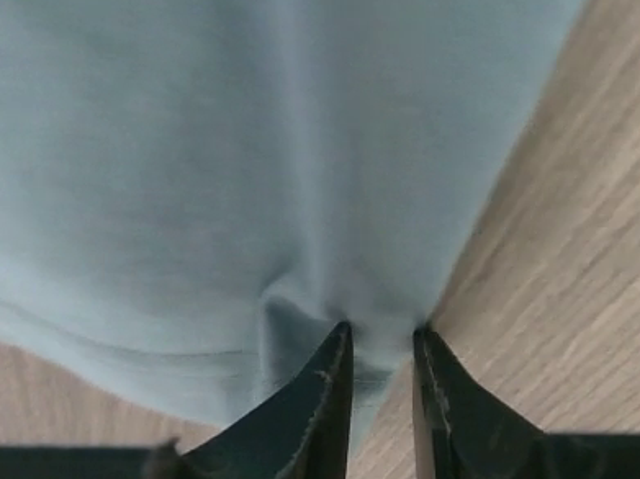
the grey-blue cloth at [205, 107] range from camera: 0.109 m
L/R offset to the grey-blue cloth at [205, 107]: left by 0.030 m
